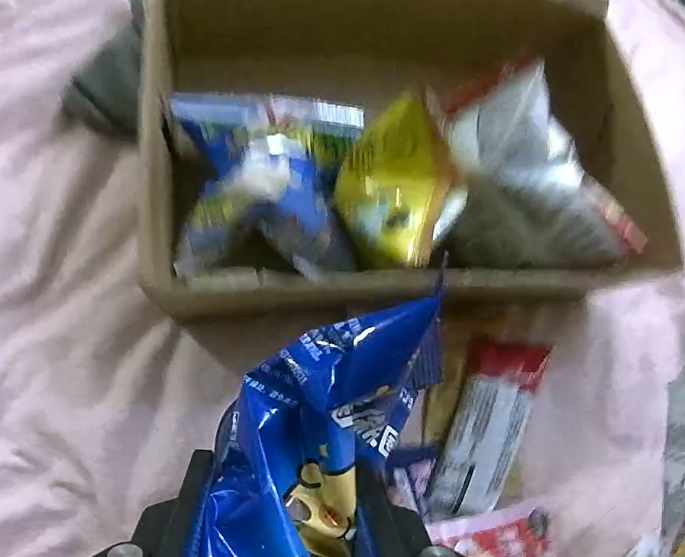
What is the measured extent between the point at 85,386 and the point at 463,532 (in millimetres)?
191

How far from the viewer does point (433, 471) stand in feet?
0.668

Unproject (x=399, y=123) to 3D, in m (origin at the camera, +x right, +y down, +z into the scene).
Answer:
(0.026, -0.068, 0.199)

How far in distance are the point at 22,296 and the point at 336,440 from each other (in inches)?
8.48

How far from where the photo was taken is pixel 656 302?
31.1 cm

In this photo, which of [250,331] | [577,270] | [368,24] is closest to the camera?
[577,270]

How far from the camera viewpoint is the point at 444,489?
0.200 metres

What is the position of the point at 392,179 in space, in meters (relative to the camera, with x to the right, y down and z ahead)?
(0.023, -0.045, 0.210)

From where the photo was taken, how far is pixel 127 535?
168 mm

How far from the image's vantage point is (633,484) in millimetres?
226

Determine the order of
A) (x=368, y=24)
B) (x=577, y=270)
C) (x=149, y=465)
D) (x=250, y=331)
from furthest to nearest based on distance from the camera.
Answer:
(x=368, y=24) → (x=250, y=331) → (x=577, y=270) → (x=149, y=465)

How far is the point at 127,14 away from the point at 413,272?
37.5 cm

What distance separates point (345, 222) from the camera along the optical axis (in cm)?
22.8

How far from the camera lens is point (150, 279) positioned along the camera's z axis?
14.8 centimetres

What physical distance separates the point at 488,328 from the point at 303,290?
126 mm

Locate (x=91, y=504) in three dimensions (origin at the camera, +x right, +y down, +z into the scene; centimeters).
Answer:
(-11.2, 10.0, 17.1)

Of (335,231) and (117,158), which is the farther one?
(117,158)

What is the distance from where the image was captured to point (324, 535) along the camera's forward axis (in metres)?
0.089

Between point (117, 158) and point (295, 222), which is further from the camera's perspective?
point (117, 158)

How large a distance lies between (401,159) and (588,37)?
0.655 feet

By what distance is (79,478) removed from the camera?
17.6 cm

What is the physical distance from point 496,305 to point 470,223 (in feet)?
0.216

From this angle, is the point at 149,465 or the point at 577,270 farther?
the point at 577,270
